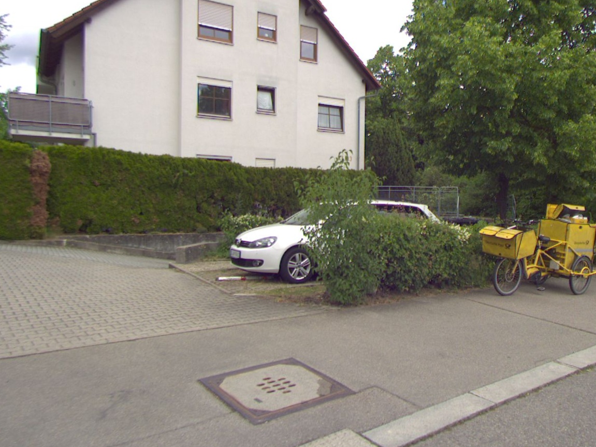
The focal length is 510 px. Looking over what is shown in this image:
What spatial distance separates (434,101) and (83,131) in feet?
38.0

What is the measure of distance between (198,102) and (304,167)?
486 cm

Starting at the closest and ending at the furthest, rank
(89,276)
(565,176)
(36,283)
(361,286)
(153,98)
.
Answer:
(361,286), (36,283), (89,276), (565,176), (153,98)

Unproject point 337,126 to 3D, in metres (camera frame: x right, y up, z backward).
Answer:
(1.76, 4.05, -22.20)

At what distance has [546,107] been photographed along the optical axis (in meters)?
9.70

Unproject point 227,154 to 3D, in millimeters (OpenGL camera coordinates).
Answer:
(-2553, 2451, -19241)

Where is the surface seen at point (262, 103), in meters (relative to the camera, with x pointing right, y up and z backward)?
(-1.33, 4.45, -19.98)

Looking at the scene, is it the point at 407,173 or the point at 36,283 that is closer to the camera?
the point at 36,283

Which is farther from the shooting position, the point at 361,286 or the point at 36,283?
the point at 36,283

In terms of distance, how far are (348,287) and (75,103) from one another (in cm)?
1336

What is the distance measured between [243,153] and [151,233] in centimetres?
531

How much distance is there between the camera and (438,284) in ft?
27.0

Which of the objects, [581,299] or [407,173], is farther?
[407,173]

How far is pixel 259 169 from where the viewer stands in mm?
17430

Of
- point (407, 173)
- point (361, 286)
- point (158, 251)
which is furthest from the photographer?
point (407, 173)

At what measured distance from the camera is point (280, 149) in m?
20.2

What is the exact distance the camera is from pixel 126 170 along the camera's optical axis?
15.4 metres

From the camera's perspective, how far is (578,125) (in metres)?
9.04

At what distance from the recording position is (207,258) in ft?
39.5

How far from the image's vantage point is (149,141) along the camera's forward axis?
1840cm

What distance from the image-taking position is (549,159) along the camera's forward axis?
9528 mm

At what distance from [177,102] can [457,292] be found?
13.7 m

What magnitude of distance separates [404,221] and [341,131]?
14.9 m
